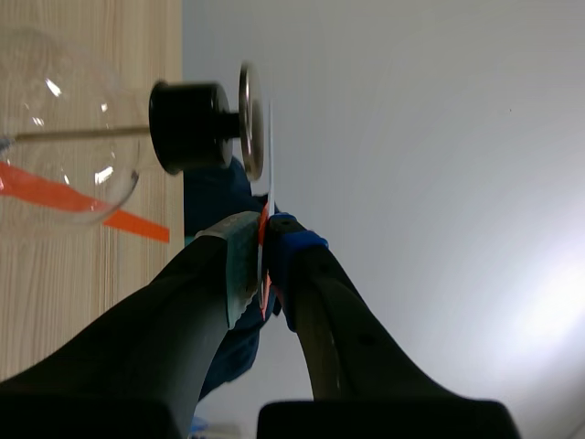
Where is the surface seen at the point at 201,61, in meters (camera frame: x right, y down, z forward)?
(-0.241, -0.389, 0.887)

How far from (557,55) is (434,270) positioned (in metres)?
0.733

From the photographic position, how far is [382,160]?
3.430 ft

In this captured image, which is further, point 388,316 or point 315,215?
point 388,316

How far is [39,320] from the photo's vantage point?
0.225 m

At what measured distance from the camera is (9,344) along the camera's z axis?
7.87 inches

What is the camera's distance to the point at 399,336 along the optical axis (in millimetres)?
1486

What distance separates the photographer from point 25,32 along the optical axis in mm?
229

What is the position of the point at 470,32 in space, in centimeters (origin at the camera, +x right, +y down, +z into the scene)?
(43.5, -46.7, 89.2)

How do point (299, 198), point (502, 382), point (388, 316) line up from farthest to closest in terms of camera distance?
point (502, 382) > point (388, 316) > point (299, 198)

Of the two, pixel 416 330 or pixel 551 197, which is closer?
pixel 551 197

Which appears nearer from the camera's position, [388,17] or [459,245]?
[388,17]

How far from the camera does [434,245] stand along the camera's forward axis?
1214 mm

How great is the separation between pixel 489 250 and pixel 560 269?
308mm

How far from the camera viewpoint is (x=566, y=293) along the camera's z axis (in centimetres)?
135.5

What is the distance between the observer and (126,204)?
35.3 centimetres

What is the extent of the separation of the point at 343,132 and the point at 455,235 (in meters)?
0.535

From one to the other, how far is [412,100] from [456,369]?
1292mm

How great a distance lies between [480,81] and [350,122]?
35.9 centimetres

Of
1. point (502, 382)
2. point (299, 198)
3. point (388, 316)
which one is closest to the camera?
point (299, 198)

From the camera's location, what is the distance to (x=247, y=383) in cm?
165.7

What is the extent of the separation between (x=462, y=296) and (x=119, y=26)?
1375 millimetres

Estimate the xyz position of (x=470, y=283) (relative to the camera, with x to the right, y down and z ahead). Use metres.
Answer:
(0.637, 0.243, 1.315)
